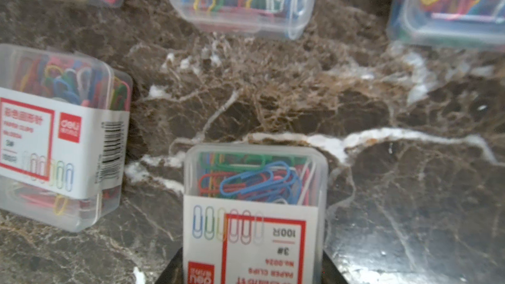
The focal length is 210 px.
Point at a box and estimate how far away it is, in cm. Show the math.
Location: (61, 97)
Opposite edges: (46, 222), (64, 53)
Size in pixels = √((64 - 46)² + (222 - 53)²) = 170 px
Actual size ≈ 6.9 cm
Depth = focal length · actual size / size in pixels = 210 · 6.9 / 170 = 8.5 cm
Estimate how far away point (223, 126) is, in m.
0.099
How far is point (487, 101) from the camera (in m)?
0.083
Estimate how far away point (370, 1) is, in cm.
8.6
